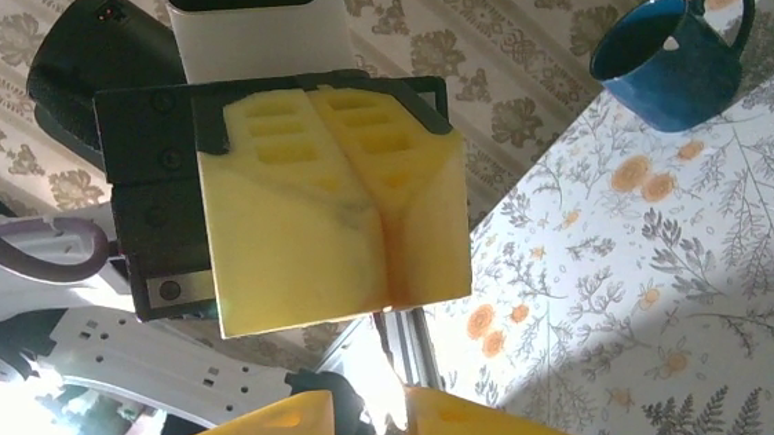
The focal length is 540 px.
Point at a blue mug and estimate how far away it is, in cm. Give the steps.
Location: (663, 59)
Endpoints: (642, 3), (735, 96)
Size in the image = √((735 - 642)² + (96 - 3)²) = 132 px
True size ≈ 10.9 cm
Depth = focal length × true size / size in the image = 540 × 10.9 / 132 = 44.6 cm
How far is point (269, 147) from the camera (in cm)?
9.8
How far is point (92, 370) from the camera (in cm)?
41.4
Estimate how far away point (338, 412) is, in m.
0.454
